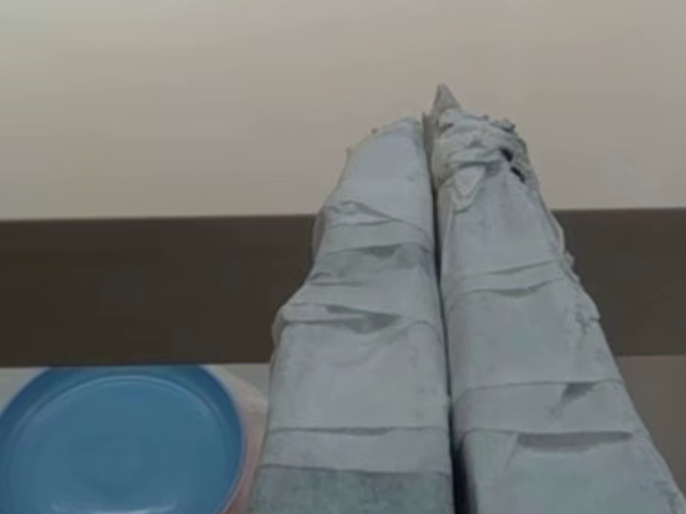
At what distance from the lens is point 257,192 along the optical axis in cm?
37.2

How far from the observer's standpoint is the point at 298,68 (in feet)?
1.41

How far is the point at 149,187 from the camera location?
0.37 meters

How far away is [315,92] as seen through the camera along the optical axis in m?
0.42

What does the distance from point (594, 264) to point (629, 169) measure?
4.0 cm

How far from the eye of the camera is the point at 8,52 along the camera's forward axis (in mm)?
440

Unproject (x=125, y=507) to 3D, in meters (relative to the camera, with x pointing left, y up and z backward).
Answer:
(0.161, -0.183, -0.732)

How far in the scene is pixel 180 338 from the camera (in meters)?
0.41

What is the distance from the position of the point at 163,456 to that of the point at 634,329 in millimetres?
452

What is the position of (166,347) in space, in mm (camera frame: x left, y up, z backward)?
(74, -37, -411)

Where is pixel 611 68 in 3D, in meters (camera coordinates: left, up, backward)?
(-0.118, 0.083, -0.429)

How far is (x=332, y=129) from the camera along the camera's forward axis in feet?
1.31

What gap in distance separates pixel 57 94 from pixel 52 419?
42.5 centimetres

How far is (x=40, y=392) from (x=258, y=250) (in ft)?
1.57

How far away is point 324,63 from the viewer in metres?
0.43

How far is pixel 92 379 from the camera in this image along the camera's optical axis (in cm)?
80.3
